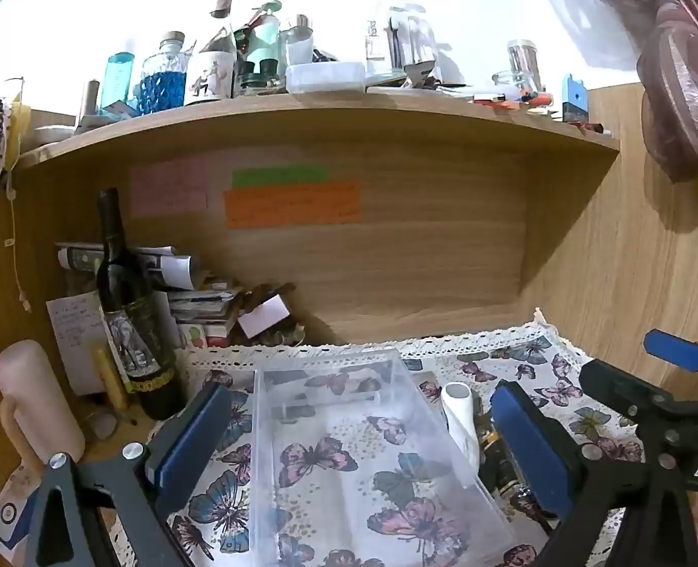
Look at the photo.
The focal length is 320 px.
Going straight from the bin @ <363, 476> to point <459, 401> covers 5.4 inches.
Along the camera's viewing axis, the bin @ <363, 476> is 10.3 inches out.
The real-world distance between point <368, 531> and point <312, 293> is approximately 14.6 inches.
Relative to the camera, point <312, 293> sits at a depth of 20.1 inches.
